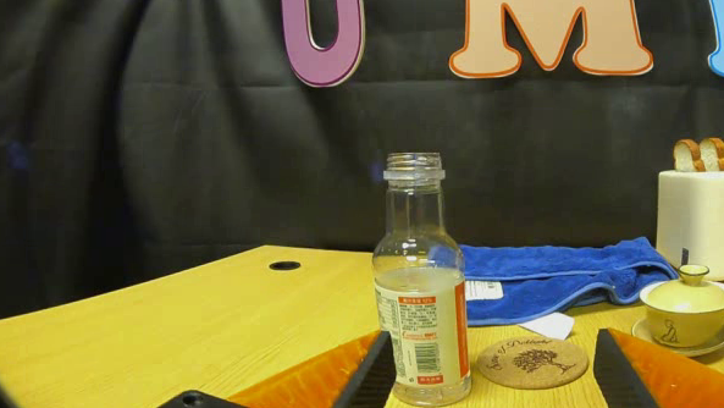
When you look at this photo, can you tell me which of the two, the round coaster located at <532, 360> or pixel <292, 48>, is positioned farther away from the camera that took it? Pixel <292, 48>.
When you look at this photo, can you tell me which of the two, pixel <524, 120> or pixel <238, 253>, is positioned farther away from the camera that took it? Pixel <238, 253>.
When you look at this photo, can you tell me which of the two, pixel <232, 240> or pixel <414, 16>, is positioned farther away from the camera that took it? Pixel <232, 240>.
When you look at this photo, can you tell me which of the two, pixel <490, 362> or pixel <445, 22>, is positioned farther away from the camera that took it? Pixel <445, 22>.
